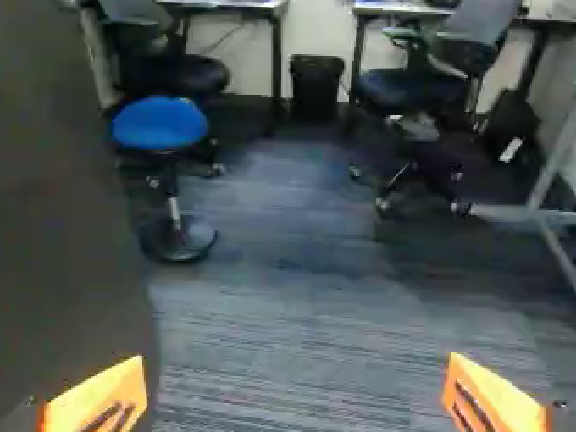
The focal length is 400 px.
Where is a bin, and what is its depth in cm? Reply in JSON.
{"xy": [314, 72], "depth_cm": 275.1}
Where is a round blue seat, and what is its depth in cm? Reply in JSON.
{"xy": [156, 122], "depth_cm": 134.0}
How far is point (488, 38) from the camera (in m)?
1.647
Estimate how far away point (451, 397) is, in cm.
18.0
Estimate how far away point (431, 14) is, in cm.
222.6
